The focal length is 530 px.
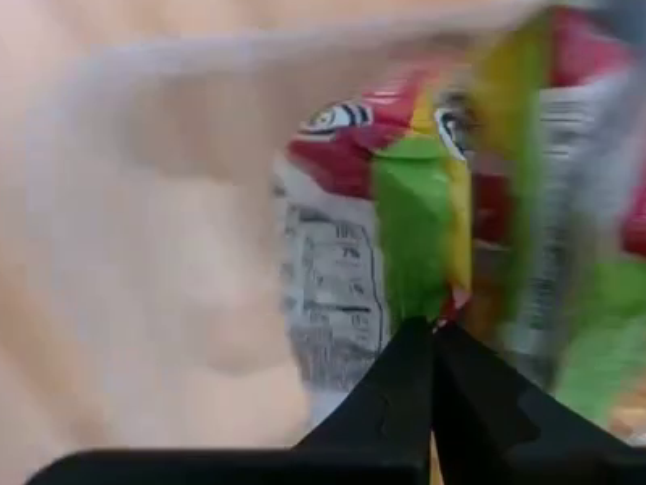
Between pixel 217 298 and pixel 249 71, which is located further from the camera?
pixel 217 298

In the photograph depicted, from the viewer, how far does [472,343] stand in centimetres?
8.9

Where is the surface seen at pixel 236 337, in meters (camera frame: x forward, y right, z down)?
(0.206, -0.032, 0.036)

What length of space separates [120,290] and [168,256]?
0.020 metres

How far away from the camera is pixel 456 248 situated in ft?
0.337

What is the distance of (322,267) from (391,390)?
0.166 feet

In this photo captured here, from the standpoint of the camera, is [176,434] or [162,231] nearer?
[162,231]

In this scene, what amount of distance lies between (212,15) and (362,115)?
0.085m

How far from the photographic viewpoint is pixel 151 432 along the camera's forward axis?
21.1cm

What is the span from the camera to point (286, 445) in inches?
9.02

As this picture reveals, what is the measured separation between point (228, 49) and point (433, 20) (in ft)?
0.238

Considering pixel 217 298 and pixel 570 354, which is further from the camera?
pixel 217 298

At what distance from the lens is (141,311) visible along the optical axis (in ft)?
0.634

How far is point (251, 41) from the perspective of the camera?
172 mm

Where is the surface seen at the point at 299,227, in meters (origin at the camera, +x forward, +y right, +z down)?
(0.120, -0.005, -0.003)

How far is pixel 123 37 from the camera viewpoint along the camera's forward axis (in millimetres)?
164

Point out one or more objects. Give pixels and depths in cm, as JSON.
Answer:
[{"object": "green-paneled packet", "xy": [417, 303], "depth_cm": 10.7}]

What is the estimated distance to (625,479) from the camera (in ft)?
0.114
